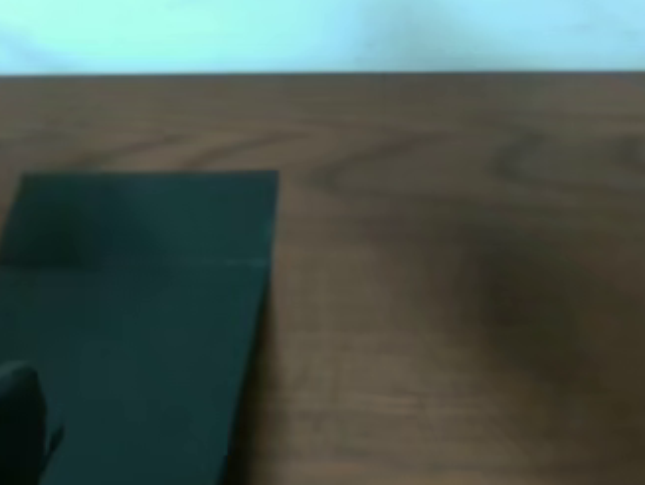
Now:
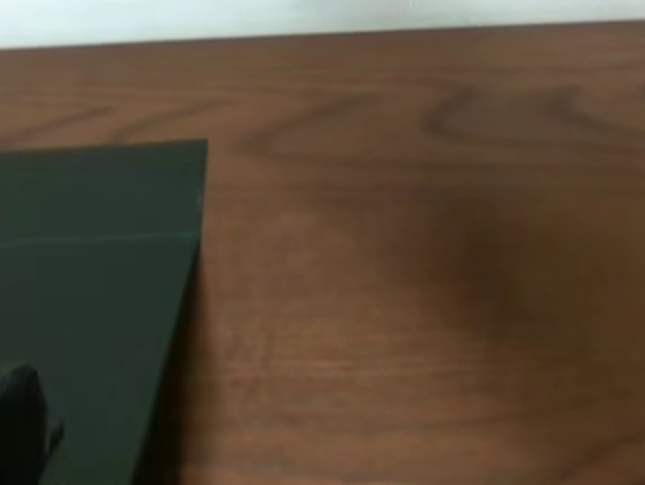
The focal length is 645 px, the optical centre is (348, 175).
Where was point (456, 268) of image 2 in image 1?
[521, 311]
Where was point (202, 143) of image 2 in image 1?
[273, 174]
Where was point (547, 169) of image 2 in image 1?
[613, 216]
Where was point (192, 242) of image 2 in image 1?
[263, 271]
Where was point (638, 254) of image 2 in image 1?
out of view
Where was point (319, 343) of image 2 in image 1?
[385, 378]
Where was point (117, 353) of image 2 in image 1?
[194, 377]
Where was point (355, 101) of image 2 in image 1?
[423, 140]
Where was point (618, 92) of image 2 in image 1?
out of view
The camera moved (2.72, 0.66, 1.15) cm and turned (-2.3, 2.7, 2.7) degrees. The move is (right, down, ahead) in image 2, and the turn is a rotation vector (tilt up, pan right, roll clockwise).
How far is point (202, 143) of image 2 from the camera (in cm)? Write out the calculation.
Match in image 1: (273, 174)
Lens distortion: small
With the camera's turn undone = (273, 174) rotated by (2.3, -2.7, -2.7) degrees = (241, 152)
Shift in x = 241 - 202 = 39 px
Pixels from centre = 241 - 348 = -107 px
Depth = (focal length * move right - pixels from centre * move ahead) / shift = (645 * 2.72 - (-107) * 1.15) / 39 = (1754.4 - (-123.05)) / 39 = 1877.45 / 39 = 48.1 cm
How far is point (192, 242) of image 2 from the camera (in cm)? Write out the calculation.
Match in image 1: (263, 271)
Lens distortion: small
With the camera's turn undone = (263, 271) rotated by (2.3, -2.7, -2.7) degrees = (236, 250)
Shift in x = 236 - 192 = 44 px
Pixels from centre = 236 - 348 = -112 px
Depth = (focal length * move right - pixels from centre * move ahead) / shift = (645 * 2.72 - (-112) * 1.15) / 44 = (1754.4 - (-128.8)) / 44 = 1883.2 / 44 = 42.8 cm
